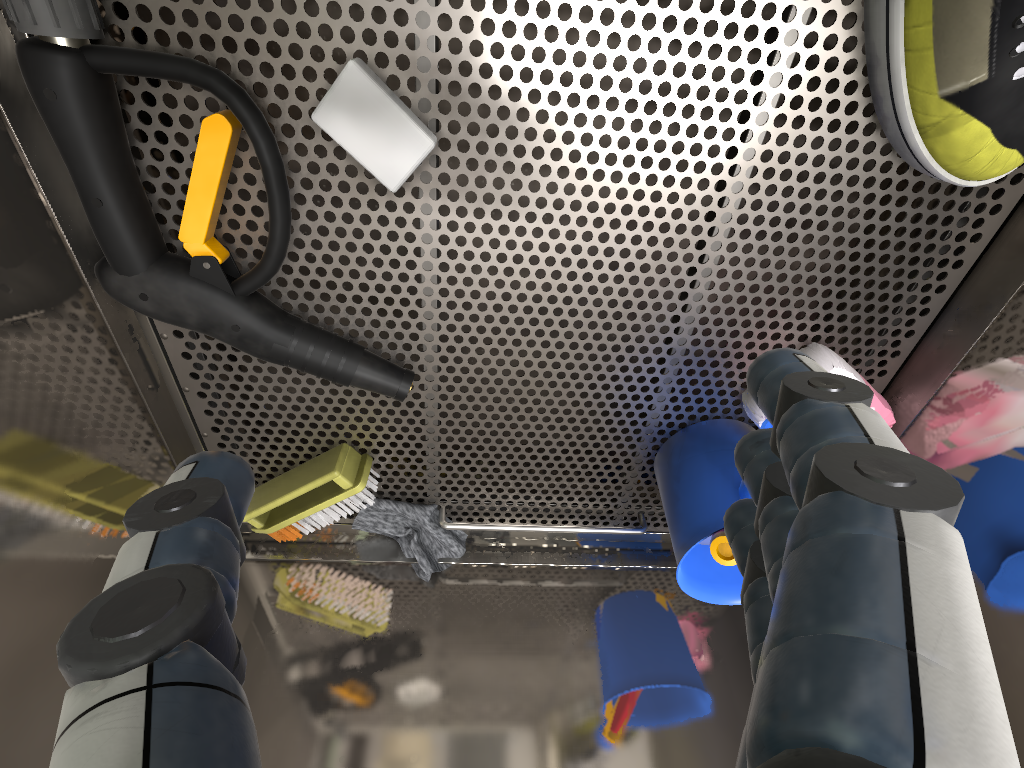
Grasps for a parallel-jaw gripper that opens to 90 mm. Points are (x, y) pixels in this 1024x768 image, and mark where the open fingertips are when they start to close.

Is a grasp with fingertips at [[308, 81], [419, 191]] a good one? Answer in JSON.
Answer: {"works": true}

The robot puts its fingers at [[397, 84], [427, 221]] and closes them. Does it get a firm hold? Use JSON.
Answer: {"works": false, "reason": "finger_hits_object"}

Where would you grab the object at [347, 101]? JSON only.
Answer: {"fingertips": [[348, 164], [411, 83]]}

